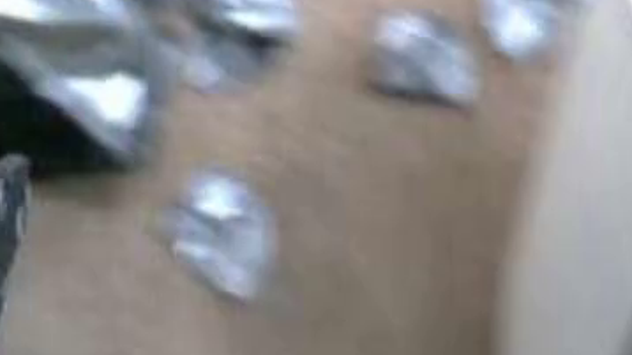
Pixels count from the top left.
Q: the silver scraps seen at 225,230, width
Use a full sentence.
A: The span of the silver scraps seen at 225,230 from edge to edge is 6.0 cm.
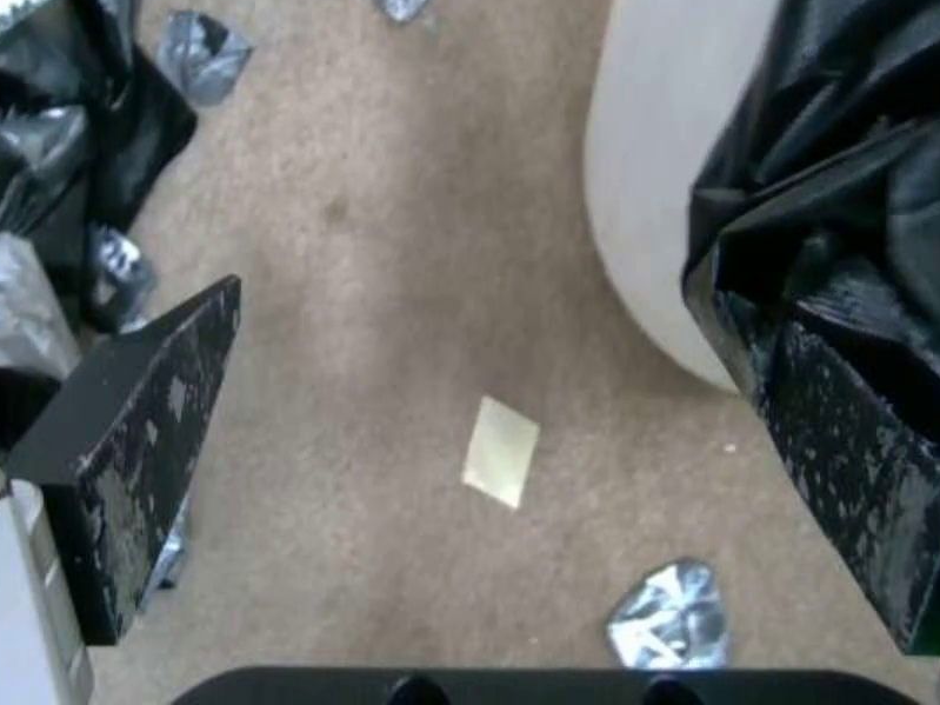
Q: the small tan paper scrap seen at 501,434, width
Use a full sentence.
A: The span of the small tan paper scrap seen at 501,434 from edge to edge is 3.7 cm.
